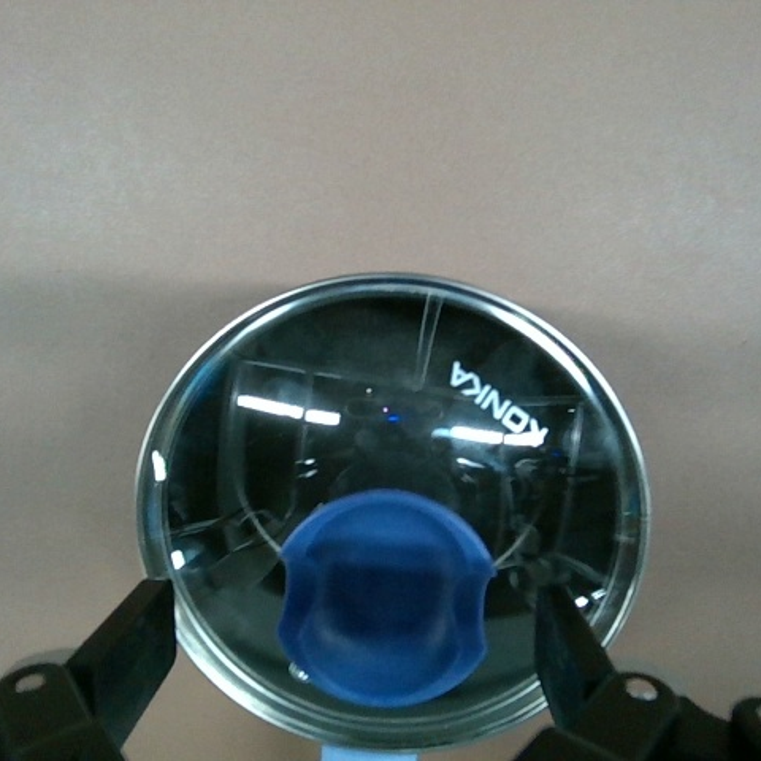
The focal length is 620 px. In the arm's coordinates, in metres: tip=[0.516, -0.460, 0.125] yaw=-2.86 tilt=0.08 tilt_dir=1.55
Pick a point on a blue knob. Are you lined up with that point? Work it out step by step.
Blue knob: at (382, 612)
Going straight down, the gripper lands at: (356, 619)
Offset right in the image: about 0.007 m
Offset up in the image: about 0.003 m
Image right, in the arm's axes = (cos(yaw), sin(yaw)) = (cos(-2.86), sin(-2.86)) = (-0.961, -0.278)
Image up, in the arm's axes = (-sin(yaw), cos(yaw)) = (0.278, -0.961)
Move = offset right * image right + offset up * image up = 0.007 * (-0.961, -0.278) + 0.003 * (0.278, -0.961) = (-0.006, -0.005) m
Target = tip + move = (0.516, -0.460) + (-0.006, -0.005) = (0.510, -0.465) m
Length of the move = sqrt((-0.006)^2 + (-0.005)^2) = 0.008 m
Lined up (within 0.02 m)? 0.008 < 0.02, so yes
